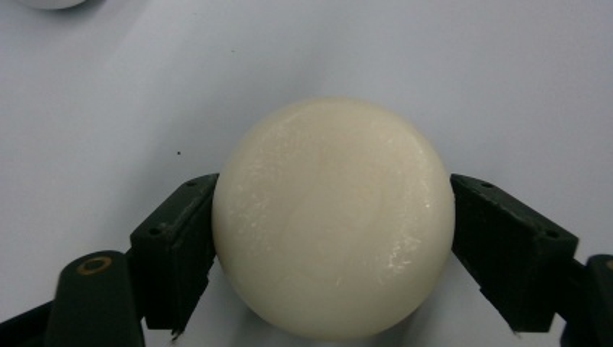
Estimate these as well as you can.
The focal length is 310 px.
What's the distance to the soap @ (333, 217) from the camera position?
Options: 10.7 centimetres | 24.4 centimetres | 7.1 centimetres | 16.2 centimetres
7.1 centimetres
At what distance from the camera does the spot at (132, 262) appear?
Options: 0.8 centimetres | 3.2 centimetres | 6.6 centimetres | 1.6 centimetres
6.6 centimetres
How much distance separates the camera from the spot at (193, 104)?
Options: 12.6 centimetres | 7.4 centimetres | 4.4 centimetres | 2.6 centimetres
12.6 centimetres
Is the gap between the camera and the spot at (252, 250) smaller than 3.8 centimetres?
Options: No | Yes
No
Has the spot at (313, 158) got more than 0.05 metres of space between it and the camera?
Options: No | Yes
Yes
